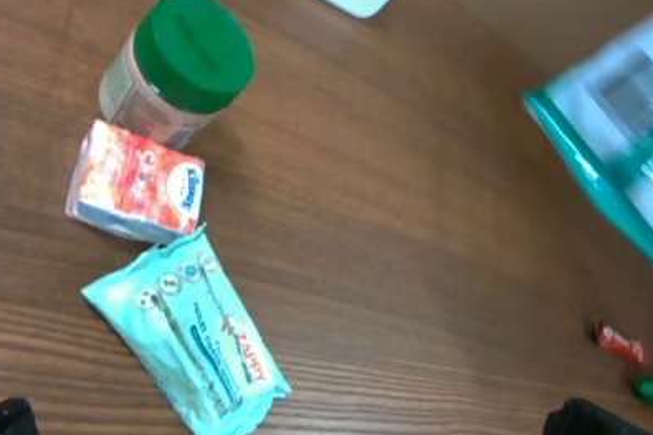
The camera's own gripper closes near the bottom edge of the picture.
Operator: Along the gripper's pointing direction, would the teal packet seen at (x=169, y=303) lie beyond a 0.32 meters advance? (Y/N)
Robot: N
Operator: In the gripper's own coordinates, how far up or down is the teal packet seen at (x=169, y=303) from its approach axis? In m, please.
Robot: 0.090 meters down
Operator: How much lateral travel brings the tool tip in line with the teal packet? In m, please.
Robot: 0.072 meters to the left
